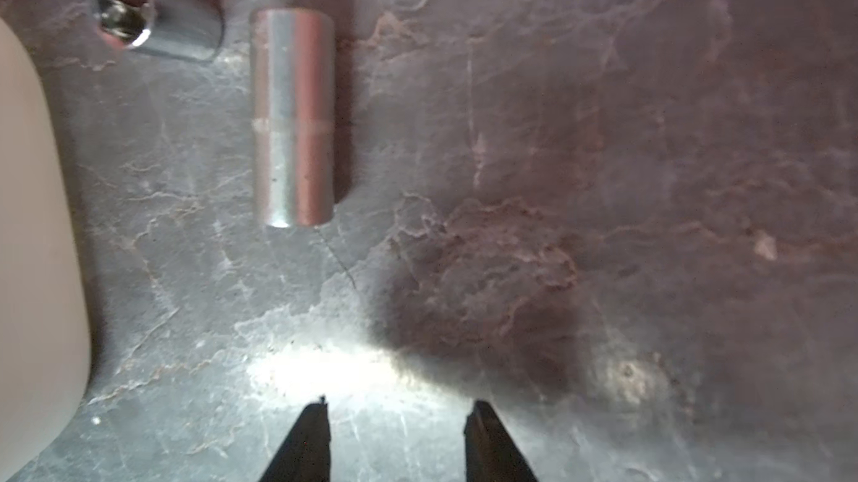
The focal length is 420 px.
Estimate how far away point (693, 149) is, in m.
0.092
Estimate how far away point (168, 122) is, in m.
0.123
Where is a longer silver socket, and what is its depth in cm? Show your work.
Location: (293, 46)
Opposite edges: (253, 118), (333, 118)
Size in the image = 333 - 253 = 80 px
Real size ~ 1.8 cm
Depth = focal length * real size / size in the image = 420 * 1.8 / 80 = 9.4 cm
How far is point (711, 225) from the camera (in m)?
0.093
